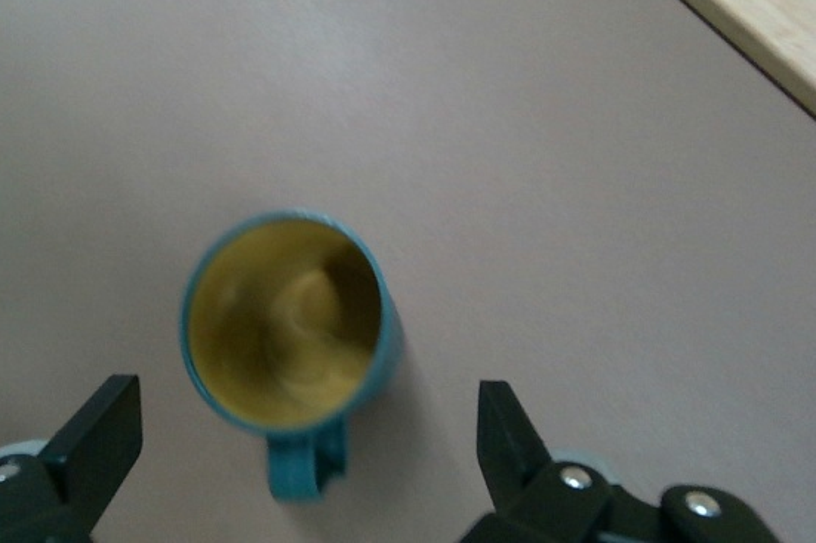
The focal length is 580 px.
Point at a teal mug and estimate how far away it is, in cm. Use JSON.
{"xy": [291, 329], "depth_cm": 30.6}
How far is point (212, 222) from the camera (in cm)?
33.6
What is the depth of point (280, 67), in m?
0.362
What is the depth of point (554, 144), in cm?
31.6
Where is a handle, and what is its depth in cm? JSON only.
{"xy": [307, 460], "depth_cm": 21.2}
